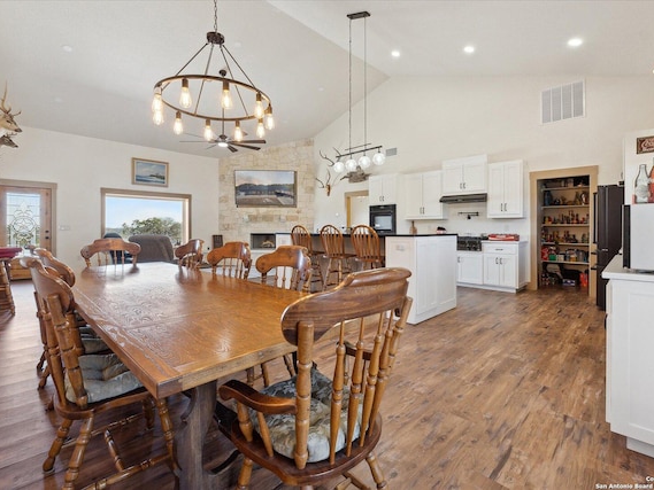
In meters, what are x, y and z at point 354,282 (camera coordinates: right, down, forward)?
(0.07, 0.09, 0.77)

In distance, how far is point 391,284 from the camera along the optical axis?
0.85 m

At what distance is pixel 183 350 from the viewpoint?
94 centimetres

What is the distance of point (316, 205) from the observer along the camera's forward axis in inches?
352

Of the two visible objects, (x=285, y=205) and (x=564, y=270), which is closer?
(x=564, y=270)

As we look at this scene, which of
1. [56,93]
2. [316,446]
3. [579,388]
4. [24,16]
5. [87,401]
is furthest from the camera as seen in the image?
[56,93]

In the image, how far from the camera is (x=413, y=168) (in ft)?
23.2

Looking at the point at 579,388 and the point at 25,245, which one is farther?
the point at 25,245

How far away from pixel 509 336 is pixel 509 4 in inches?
133

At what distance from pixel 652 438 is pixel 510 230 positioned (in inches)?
195

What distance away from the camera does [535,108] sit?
5.50 m

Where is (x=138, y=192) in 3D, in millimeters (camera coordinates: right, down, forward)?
(-4568, -1279, 7742)

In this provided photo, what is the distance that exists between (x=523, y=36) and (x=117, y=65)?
19.2ft

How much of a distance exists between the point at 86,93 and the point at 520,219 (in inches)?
318

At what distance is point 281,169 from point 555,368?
7699 mm

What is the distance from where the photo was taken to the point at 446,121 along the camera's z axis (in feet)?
21.4

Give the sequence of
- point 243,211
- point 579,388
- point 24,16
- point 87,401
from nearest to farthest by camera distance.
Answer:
point 87,401, point 579,388, point 24,16, point 243,211

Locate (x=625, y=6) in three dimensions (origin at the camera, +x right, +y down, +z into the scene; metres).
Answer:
(2.70, -2.16, 2.89)

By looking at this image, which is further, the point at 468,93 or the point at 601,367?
the point at 468,93

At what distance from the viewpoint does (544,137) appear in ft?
17.9

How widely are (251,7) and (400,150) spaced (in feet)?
13.4

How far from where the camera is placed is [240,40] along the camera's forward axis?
496 centimetres

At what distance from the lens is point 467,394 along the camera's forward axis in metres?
2.08
